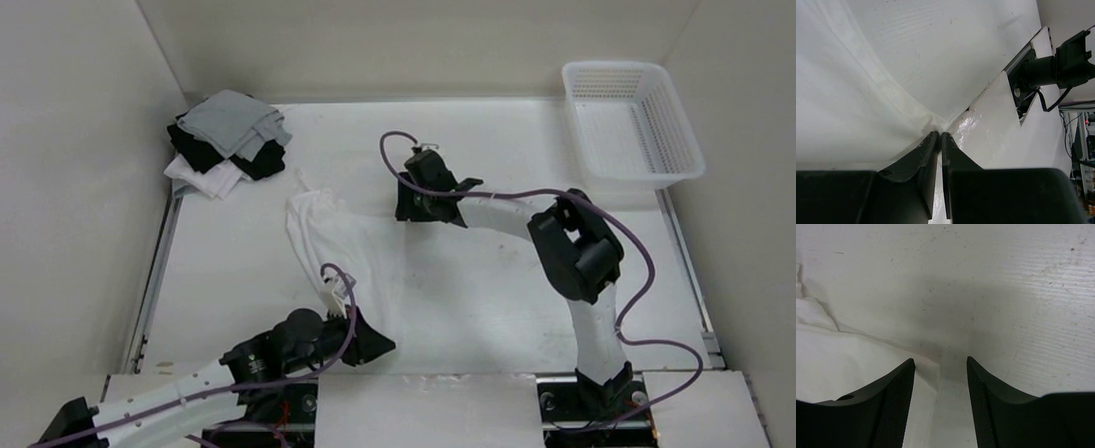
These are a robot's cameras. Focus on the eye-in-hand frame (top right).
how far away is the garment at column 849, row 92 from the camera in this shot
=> I'd say 6.2 inches.
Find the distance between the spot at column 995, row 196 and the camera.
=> It's 1.2 inches away.
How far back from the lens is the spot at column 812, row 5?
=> Depth: 5.5 inches.
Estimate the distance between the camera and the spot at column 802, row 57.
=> 5.3 inches from the camera.
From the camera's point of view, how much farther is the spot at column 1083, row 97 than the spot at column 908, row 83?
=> Approximately 21.3 inches.
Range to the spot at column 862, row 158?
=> It's 6.5 inches away.
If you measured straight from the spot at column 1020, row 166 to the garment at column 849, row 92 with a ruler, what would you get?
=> The distance is about 14.7 inches.
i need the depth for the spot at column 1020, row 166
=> Approximately 16.3 inches.
